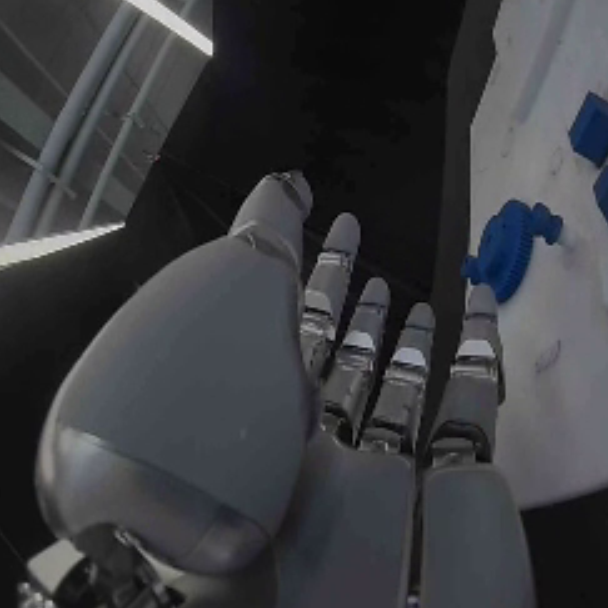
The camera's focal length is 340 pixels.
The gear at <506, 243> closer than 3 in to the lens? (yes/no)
No.
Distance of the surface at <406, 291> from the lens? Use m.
Roughly 1.16 m.
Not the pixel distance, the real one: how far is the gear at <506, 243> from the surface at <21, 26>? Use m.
Roughly 2.72 m.
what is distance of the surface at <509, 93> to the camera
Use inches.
Roughly 9 in.
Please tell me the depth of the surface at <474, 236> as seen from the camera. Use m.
Roughly 0.29 m.
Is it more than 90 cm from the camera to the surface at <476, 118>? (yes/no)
No.
